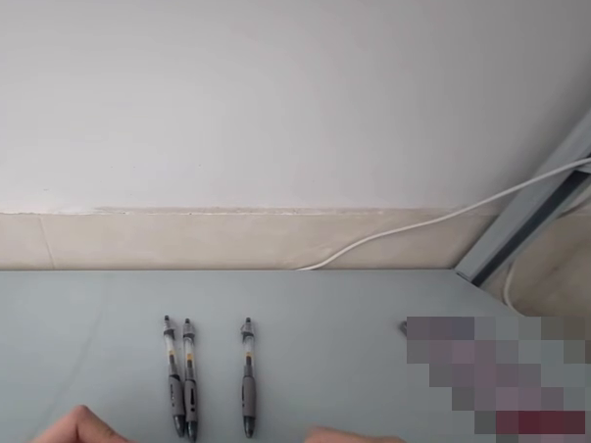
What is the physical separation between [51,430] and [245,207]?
355 millimetres

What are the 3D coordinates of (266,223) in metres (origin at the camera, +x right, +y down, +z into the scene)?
(-0.042, 0.004, 0.450)

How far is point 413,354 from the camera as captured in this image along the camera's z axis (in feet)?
1.397

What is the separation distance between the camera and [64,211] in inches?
13.13

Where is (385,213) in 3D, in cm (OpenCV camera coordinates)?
(11.1, -1.5, 51.6)

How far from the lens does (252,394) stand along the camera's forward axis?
28.8cm

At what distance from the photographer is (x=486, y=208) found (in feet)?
1.881

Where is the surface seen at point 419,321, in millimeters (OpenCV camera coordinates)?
(123, 147, 428)

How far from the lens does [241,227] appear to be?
1.438ft

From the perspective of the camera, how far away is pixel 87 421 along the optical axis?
0.504ft

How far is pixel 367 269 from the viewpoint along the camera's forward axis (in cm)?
58.8

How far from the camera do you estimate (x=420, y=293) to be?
53.4 centimetres

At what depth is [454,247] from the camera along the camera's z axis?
0.604m
